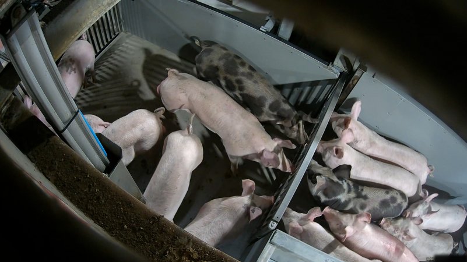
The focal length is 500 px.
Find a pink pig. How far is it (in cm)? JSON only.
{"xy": [225, 120], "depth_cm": 349.6}
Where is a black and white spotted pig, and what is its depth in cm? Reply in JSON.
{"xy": [250, 89], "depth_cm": 351.5}
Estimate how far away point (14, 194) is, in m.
1.405
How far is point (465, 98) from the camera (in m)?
1.237
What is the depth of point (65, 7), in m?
1.792
